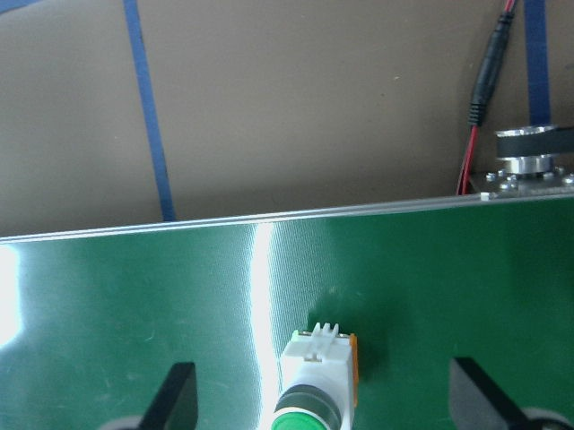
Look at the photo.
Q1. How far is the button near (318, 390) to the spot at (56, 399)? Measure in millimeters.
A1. A straight line from the button near (318, 390) to the spot at (56, 399) would be 199mm long.

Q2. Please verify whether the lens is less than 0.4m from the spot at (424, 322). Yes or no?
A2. Yes

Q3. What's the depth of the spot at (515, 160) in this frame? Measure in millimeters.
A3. From the viewpoint of this photo, the spot at (515, 160) is 196mm away.

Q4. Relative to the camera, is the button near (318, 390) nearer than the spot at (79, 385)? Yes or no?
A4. Yes

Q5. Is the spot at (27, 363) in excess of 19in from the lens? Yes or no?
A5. No

